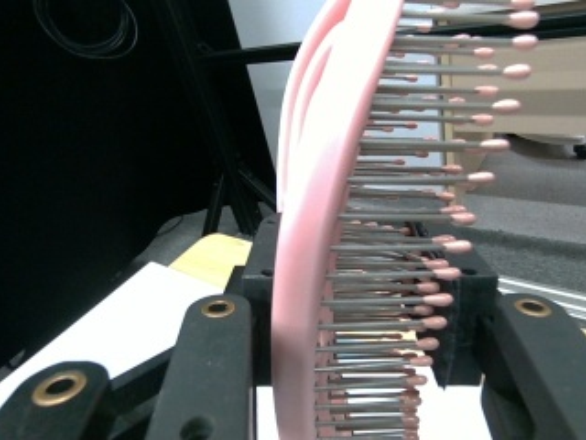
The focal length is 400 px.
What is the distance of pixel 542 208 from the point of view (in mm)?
1361

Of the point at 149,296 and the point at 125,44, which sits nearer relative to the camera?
the point at 149,296

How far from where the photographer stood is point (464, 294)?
7.5 centimetres

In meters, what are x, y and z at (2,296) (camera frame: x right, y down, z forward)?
(-0.840, 0.221, 1.204)

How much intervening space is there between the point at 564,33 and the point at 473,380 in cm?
86.5

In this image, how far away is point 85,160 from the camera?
4.241ft

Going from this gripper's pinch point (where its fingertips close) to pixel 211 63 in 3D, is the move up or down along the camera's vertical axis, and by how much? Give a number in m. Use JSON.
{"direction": "up", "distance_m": 0.503}

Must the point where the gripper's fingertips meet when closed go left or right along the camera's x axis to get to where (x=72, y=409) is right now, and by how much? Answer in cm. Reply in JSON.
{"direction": "left", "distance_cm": 4.5}

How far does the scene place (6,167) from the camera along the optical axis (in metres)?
1.132

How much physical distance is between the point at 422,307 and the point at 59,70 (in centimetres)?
136.7

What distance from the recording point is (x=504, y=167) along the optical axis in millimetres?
1619

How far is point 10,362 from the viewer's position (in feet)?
4.227

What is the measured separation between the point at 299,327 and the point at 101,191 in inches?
57.08

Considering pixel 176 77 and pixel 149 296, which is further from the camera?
pixel 176 77

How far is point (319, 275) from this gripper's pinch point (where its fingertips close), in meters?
0.048

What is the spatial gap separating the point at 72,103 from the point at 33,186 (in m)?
0.266

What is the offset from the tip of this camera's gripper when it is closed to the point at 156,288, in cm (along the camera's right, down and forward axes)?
(-17.6, 7.5, 36.8)

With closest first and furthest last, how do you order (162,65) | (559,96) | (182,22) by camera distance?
(559,96), (182,22), (162,65)

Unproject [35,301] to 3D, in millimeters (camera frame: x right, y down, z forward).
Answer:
(-802, 255, 1291)

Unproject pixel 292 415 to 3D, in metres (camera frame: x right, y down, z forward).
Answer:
(0.000, 0.036, 0.073)

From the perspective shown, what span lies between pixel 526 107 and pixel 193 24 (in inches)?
40.96

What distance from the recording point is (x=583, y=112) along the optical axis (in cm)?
105.0

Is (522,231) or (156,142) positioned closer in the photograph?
(522,231)

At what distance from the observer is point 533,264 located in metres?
1.173

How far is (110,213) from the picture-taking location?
4.639 ft

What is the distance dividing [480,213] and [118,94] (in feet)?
4.305

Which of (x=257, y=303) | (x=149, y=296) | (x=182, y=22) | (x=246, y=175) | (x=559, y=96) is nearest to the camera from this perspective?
(x=257, y=303)
